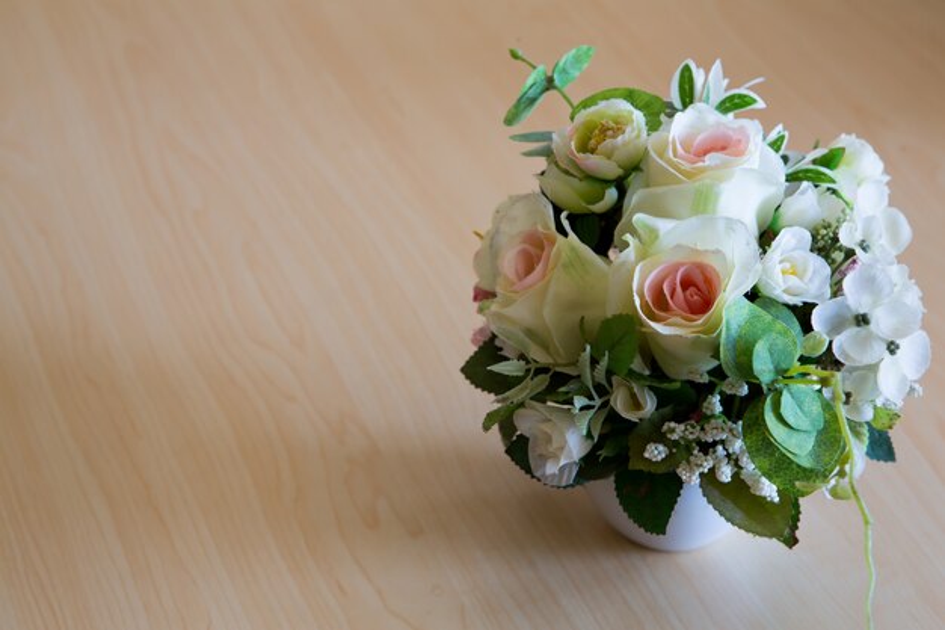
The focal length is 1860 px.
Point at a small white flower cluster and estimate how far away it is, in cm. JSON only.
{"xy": [716, 455], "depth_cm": 74.1}
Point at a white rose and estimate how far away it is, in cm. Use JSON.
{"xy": [708, 171], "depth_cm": 73.5}
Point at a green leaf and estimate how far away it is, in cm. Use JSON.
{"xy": [787, 464], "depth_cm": 72.6}
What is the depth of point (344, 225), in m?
1.038
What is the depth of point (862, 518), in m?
0.834
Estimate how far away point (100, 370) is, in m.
0.958
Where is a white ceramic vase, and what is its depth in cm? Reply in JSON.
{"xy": [680, 525], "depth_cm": 82.0}
